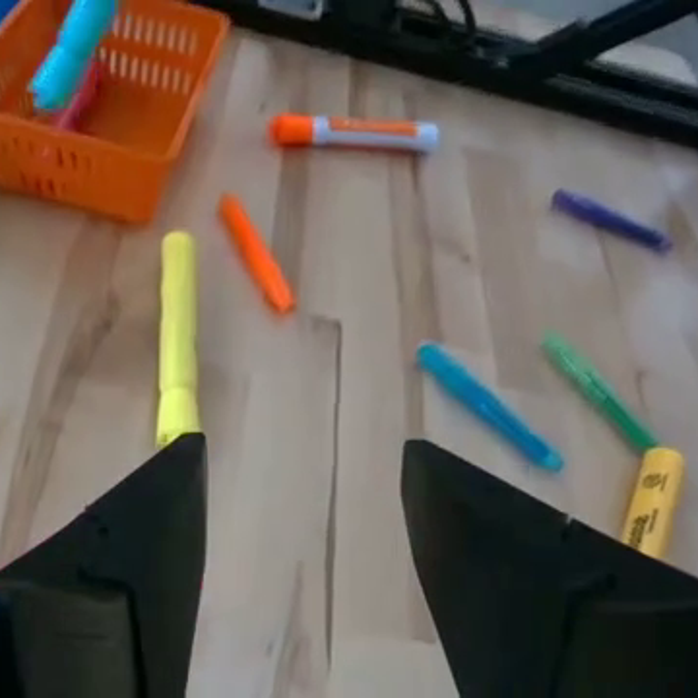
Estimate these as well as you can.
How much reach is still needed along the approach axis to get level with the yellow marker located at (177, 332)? about 178 millimeters
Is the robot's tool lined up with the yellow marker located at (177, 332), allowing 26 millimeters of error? no
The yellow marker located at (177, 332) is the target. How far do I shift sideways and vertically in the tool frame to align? 47 millimeters left, 33 millimeters down
